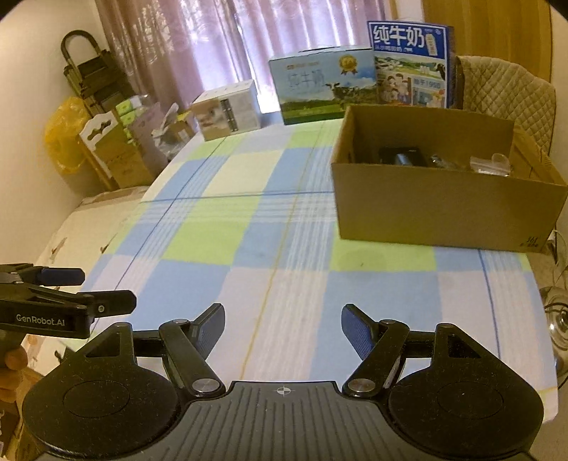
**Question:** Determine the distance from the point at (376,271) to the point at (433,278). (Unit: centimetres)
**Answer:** 7.5 centimetres

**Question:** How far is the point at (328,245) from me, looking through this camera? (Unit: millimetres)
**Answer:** 366 millimetres

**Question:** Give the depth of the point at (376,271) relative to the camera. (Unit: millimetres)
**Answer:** 317 millimetres

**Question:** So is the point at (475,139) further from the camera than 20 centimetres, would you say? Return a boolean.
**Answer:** True

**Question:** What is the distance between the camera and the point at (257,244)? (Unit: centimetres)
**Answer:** 39.8 centimetres

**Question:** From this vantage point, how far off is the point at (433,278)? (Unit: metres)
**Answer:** 0.288 metres

